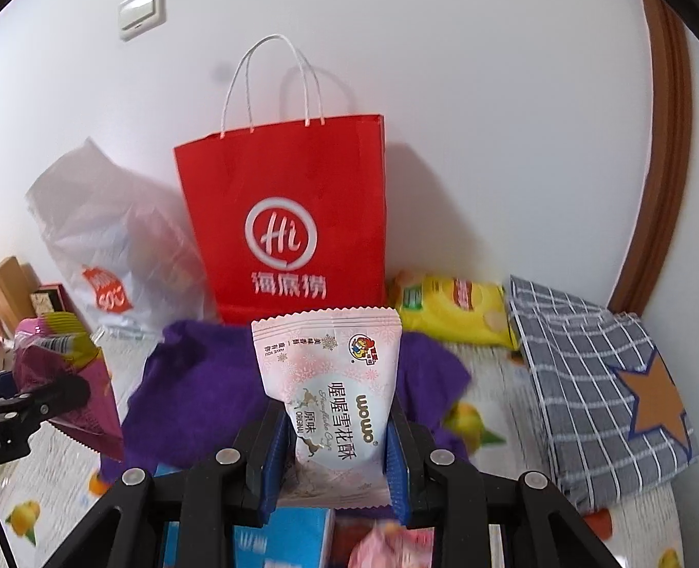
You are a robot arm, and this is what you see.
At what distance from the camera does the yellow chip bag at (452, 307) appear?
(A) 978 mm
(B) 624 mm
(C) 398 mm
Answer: C
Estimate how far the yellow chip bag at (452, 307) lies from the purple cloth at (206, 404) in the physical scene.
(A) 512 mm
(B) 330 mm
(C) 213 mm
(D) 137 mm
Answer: B
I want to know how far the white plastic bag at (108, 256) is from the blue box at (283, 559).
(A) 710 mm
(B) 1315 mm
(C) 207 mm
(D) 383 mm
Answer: D
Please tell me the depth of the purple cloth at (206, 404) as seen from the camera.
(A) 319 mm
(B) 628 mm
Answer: A
